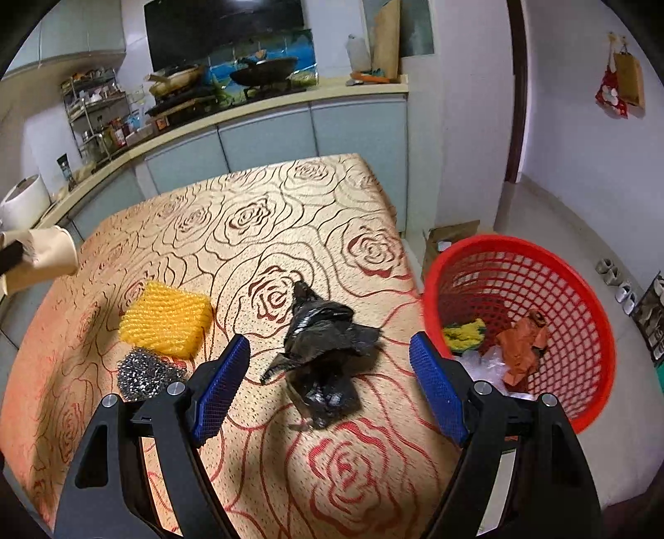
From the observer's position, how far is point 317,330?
0.130 meters

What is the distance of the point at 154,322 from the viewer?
167 millimetres

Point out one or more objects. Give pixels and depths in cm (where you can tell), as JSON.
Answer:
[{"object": "steel scourer", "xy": [145, 373], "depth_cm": 11.4}, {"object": "crumpled black plastic bag", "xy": [324, 357], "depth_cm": 12.3}, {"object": "red mesh basket", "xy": [519, 324]}, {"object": "cardboard box", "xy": [450, 236], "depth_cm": 94.1}, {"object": "yellow mesh sponge", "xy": [166, 319]}]

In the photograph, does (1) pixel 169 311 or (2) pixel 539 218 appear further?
(2) pixel 539 218

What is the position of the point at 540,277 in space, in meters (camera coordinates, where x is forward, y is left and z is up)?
(0.214, -0.235, -0.006)

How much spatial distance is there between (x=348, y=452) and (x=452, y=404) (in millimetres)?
75

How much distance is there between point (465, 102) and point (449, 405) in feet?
2.847

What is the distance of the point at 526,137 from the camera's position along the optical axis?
56.72 inches

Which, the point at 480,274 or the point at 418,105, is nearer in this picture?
the point at 480,274

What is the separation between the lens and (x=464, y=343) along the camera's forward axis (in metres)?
0.244

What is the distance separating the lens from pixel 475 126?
64.3cm

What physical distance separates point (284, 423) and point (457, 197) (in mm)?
946

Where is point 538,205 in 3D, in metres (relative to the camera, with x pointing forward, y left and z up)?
(1.428, -1.612, 0.520)

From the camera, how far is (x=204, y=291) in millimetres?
216

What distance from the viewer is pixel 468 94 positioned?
56.7 cm

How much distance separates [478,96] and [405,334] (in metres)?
0.846

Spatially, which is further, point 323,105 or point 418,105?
point 323,105

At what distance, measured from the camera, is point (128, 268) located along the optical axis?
0.267 m
